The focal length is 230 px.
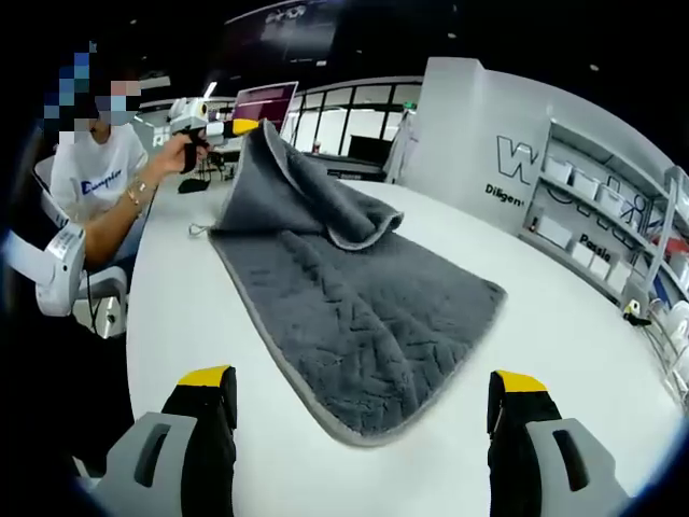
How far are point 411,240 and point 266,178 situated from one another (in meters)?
0.294

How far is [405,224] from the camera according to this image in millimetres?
536

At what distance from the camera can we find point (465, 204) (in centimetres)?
241.3

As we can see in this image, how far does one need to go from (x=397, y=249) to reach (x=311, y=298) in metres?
0.197

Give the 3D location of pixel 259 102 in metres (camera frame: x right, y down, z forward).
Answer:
(-0.361, -0.627, 0.630)

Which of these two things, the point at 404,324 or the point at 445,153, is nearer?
the point at 404,324

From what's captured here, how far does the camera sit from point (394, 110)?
316.6 centimetres

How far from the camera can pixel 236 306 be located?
193 millimetres

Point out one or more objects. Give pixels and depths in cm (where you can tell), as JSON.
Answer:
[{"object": "grey towel", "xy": [355, 312], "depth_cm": 21.0}, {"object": "white table", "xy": [560, 312]}]

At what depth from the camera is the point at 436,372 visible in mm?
162

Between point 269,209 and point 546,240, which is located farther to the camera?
point 546,240

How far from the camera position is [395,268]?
12.00 inches

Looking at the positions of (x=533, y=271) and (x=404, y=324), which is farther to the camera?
(x=533, y=271)

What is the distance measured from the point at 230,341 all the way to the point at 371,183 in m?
1.064

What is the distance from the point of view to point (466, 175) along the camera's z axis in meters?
2.297

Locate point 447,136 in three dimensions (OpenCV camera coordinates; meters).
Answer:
(1.105, -1.612, 2.258)

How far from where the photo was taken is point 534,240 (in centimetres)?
156.6

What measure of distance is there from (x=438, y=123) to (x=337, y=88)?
2.991 meters
